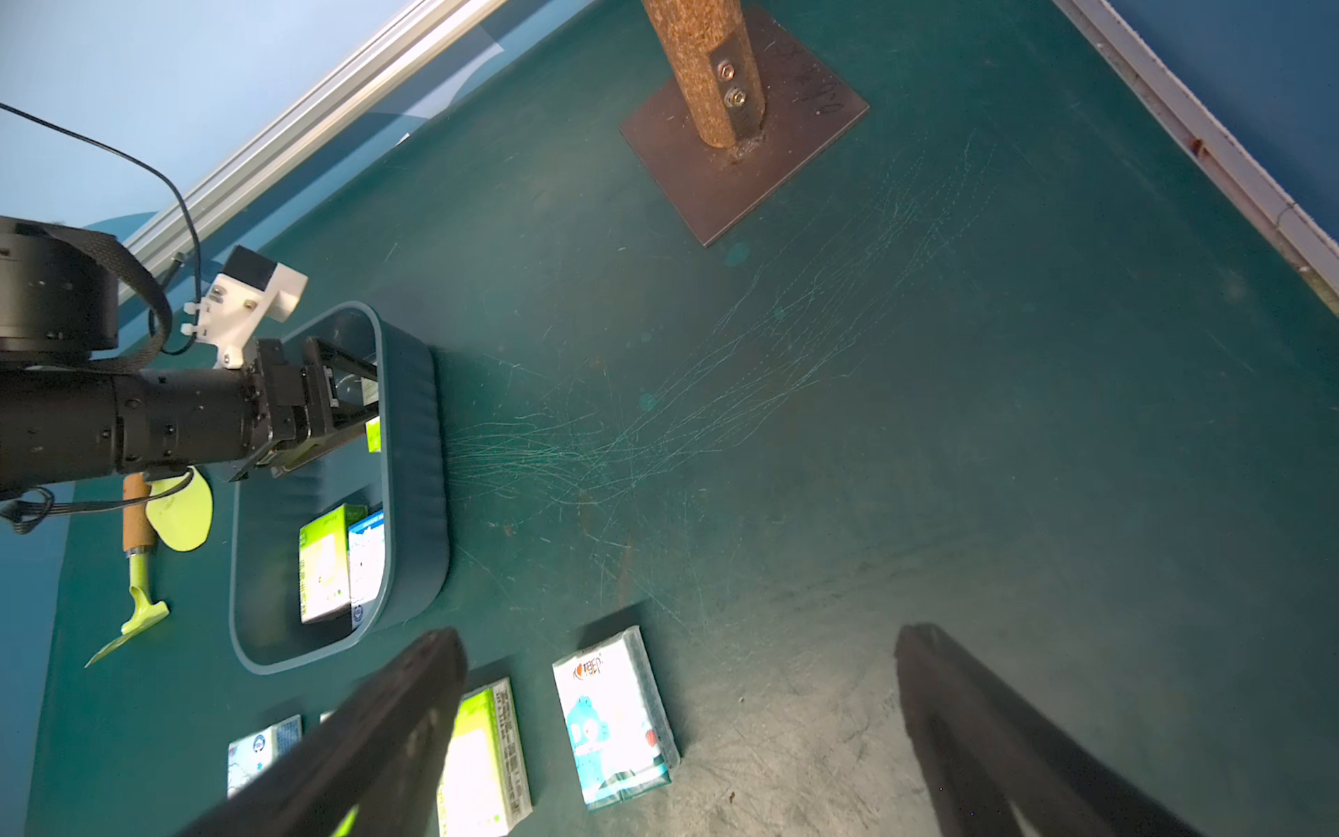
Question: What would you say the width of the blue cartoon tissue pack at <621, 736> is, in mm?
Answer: Probably around 58 millimetres.

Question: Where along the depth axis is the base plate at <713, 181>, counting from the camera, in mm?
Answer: Estimated at 363 millimetres.

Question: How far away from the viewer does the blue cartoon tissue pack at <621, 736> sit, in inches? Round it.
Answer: That's 11 inches.

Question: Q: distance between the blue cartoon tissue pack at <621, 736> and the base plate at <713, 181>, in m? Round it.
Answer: 0.36 metres

